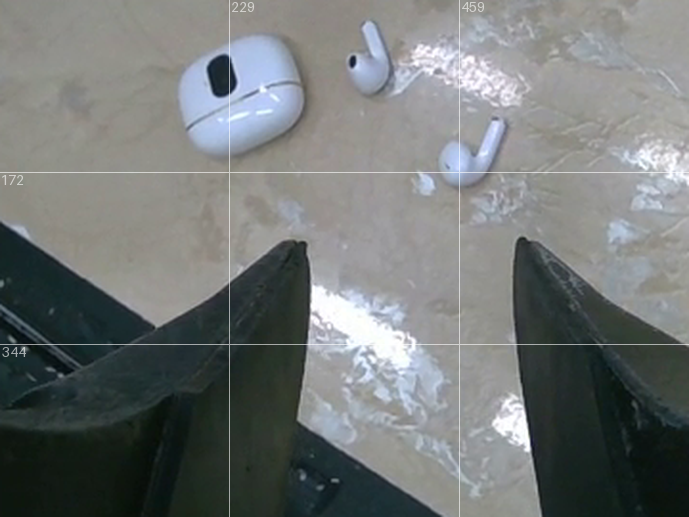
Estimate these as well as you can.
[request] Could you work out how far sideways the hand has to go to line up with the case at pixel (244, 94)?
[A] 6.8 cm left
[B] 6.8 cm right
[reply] A
